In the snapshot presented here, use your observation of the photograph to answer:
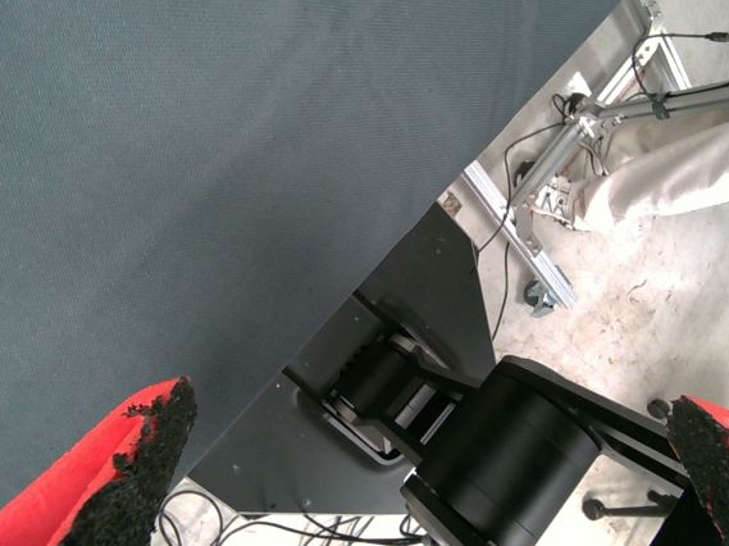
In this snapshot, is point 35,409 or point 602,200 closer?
point 35,409

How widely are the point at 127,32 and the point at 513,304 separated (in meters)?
1.24

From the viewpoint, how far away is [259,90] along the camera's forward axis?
0.17m

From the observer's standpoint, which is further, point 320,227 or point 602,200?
point 602,200

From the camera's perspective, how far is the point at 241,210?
0.17 metres

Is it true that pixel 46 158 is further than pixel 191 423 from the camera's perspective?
Yes

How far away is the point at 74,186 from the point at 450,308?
792 millimetres

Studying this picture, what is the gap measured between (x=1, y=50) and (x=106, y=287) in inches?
2.78

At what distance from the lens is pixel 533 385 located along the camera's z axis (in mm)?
443

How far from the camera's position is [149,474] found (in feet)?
0.25

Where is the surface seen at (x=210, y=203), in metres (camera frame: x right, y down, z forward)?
(-0.051, -0.023, 0.169)

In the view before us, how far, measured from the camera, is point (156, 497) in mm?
80

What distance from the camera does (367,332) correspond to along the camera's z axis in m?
0.87

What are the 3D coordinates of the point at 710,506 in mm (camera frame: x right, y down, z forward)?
(58, 39, 79)

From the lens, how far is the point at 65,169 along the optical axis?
0.15m

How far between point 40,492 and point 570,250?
142.8 cm

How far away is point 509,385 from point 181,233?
371 millimetres

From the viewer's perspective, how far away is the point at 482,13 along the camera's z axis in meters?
0.20

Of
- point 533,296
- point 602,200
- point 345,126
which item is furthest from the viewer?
point 533,296

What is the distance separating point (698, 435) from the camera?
8.4cm

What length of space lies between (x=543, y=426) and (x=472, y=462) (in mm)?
71

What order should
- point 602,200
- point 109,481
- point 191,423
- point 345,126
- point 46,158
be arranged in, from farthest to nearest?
point 602,200
point 345,126
point 46,158
point 191,423
point 109,481

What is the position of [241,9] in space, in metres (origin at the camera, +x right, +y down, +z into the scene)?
(-0.040, -0.086, 0.166)
